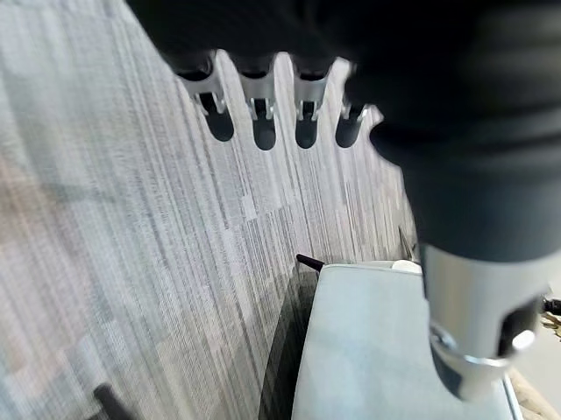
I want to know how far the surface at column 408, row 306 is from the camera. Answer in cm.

~59 centimetres

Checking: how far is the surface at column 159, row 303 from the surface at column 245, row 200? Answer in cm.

~32 centimetres

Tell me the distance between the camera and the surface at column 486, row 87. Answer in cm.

~5 centimetres

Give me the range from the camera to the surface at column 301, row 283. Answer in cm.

~90 centimetres

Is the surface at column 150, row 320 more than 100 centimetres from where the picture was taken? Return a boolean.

False

